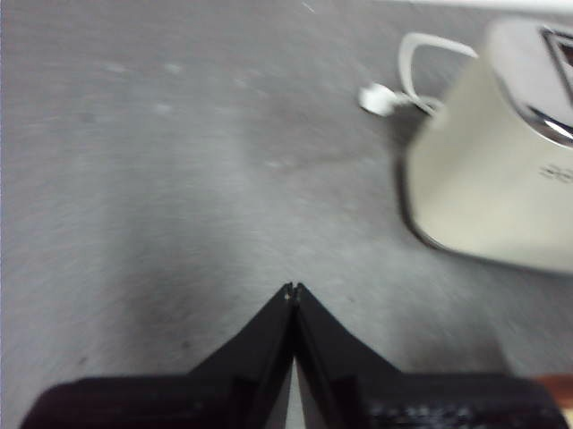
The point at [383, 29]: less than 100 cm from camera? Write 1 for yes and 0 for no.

1

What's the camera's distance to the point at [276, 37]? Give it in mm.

567 mm.

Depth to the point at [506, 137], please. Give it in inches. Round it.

About 11 in from the camera.

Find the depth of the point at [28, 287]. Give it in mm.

Looks like 316 mm.

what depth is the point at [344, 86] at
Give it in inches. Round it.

Approximately 21 in.

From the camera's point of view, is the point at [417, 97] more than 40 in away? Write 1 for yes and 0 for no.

0

